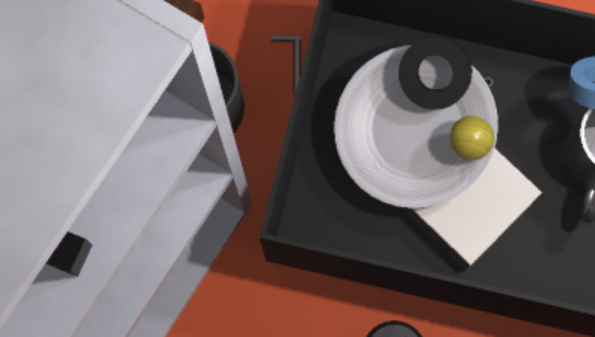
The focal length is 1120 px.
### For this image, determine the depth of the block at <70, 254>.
around 71.4cm

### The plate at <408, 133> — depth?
around 102.8cm

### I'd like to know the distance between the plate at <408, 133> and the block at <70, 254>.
around 40.7cm

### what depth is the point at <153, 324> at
around 102.5cm

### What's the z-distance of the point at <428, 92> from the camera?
around 99.9cm

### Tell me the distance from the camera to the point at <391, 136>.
around 103.1cm

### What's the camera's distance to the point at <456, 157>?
around 101.2cm

